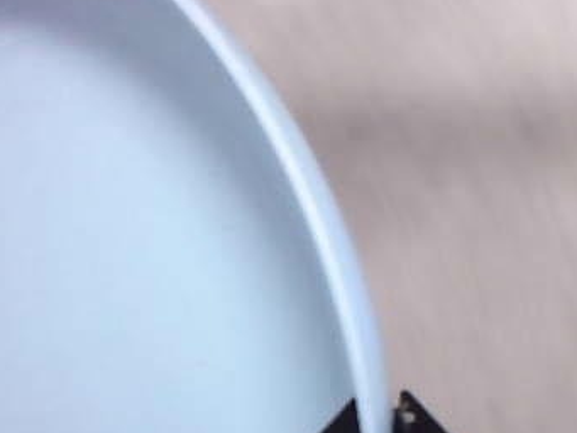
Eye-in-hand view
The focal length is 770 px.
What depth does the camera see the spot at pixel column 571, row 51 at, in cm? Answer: That's 54.7 cm.
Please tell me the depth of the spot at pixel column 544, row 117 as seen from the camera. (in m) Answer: The camera is 0.505 m from the spot at pixel column 544, row 117.
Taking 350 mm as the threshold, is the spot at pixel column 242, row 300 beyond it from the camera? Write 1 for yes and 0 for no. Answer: 0
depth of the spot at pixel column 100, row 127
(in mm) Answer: Maybe 167 mm.
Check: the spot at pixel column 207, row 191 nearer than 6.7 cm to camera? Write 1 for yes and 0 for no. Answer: 0
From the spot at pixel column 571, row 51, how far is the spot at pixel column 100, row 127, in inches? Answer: roughly 18.2 in
